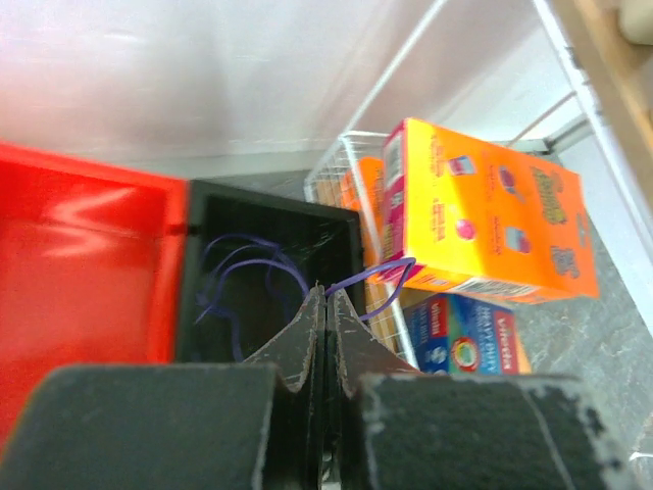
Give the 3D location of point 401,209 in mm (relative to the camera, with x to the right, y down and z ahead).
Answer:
(41, -22, 242)

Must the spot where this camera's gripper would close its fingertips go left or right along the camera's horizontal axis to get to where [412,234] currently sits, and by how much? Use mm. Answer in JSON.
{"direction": "right", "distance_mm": 49}

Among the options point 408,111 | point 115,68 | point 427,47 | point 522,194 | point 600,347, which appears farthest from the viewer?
point 600,347

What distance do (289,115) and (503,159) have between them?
0.587ft

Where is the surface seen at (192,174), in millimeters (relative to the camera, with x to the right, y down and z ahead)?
(-121, -62, 343)

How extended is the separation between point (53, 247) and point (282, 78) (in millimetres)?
197

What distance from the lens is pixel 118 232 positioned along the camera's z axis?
28.0 centimetres

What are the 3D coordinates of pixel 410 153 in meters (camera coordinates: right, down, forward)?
(0.049, -0.059, 0.254)

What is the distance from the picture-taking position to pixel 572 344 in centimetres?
46.7

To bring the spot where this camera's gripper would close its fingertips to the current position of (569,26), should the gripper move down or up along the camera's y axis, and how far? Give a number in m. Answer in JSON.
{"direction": "up", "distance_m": 0.107}

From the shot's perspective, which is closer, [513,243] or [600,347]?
[513,243]

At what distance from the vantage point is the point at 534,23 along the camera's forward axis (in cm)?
34.3

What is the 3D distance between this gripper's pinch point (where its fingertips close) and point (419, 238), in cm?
10.3

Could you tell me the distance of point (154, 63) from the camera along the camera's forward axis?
9.64 inches

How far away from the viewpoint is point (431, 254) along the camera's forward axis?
9.18 inches

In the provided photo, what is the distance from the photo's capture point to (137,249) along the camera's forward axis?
0.935 ft

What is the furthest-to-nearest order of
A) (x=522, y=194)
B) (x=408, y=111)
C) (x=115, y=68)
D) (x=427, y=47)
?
(x=408, y=111), (x=427, y=47), (x=522, y=194), (x=115, y=68)

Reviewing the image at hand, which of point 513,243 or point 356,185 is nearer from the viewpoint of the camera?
point 513,243

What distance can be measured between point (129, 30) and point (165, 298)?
14.9 cm

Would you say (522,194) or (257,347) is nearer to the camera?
(522,194)

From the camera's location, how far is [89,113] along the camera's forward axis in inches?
10.37

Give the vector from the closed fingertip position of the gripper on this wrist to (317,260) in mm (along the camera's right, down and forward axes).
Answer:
(-10, -8, 173)

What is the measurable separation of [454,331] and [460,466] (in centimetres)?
28.1

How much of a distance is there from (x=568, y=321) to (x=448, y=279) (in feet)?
1.062

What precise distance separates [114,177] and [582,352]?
51.2 cm

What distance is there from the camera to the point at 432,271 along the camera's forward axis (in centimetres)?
23.6

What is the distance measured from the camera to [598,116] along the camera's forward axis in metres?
0.150
